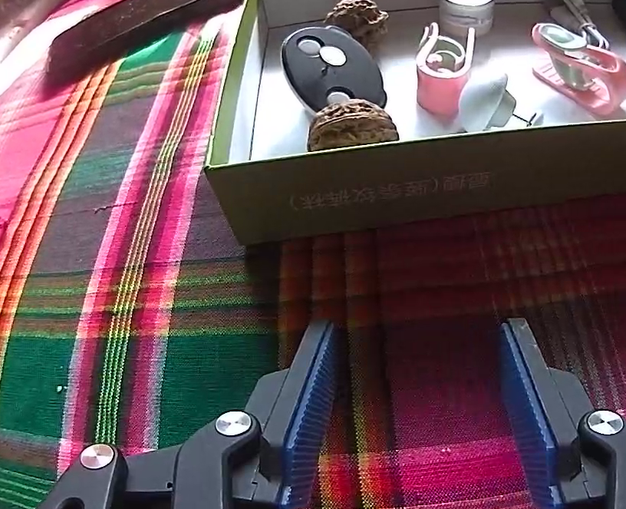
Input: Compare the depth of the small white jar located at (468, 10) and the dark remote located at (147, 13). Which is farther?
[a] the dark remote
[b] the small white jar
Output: [a]
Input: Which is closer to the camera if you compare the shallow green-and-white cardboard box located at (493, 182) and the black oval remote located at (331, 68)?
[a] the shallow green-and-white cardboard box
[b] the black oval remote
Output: [a]
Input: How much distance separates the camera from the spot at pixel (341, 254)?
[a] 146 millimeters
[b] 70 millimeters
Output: [a]
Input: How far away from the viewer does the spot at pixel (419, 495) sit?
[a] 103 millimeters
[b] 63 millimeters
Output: [a]
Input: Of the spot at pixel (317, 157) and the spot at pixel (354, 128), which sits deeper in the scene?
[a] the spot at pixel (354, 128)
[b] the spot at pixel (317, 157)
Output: [a]
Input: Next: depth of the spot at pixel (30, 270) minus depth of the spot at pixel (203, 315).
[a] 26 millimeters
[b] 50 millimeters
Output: [a]
